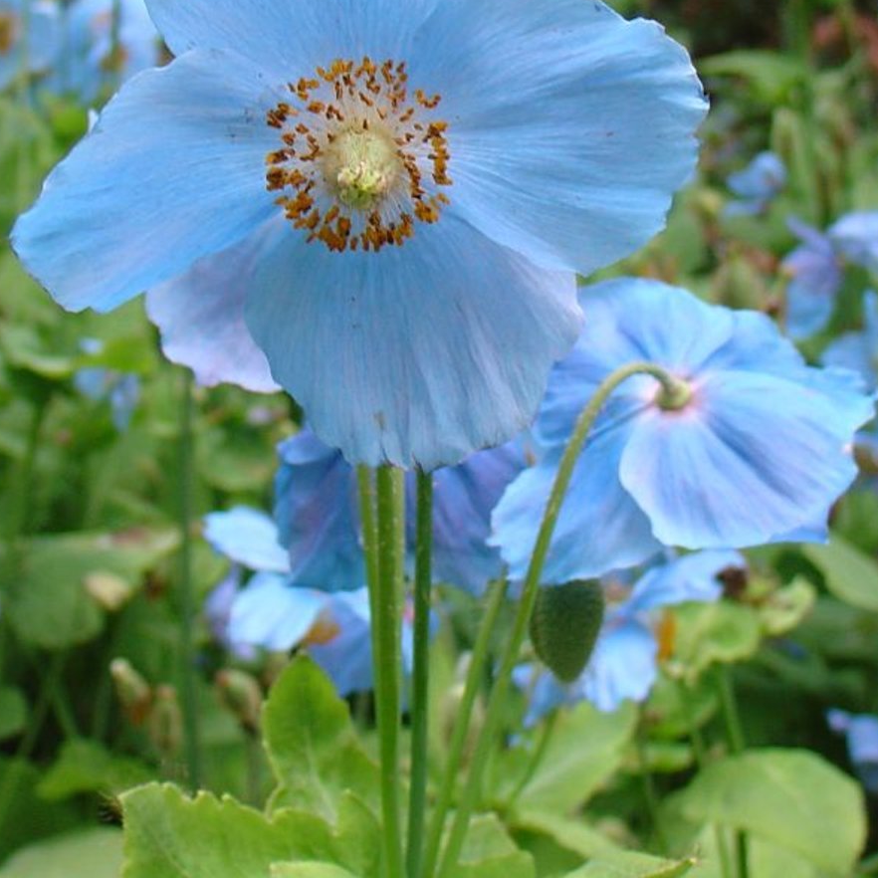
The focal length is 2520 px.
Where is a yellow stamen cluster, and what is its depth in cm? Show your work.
Pixel: (358, 156)
Edge pixels: (339, 59), (375, 250)
Size in pixels = sqrt((375 - 339)^2 + (250 - 59)^2) = 194 px
Real size: about 2.8 cm
Distance = focal length * real size / size in pixels = 2520 * 2.8 / 194 = 36.4 cm
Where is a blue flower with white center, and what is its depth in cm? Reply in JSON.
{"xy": [369, 140], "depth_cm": 35.7}
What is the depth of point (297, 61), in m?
0.36
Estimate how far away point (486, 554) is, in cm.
39.7
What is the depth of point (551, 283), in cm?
35.4
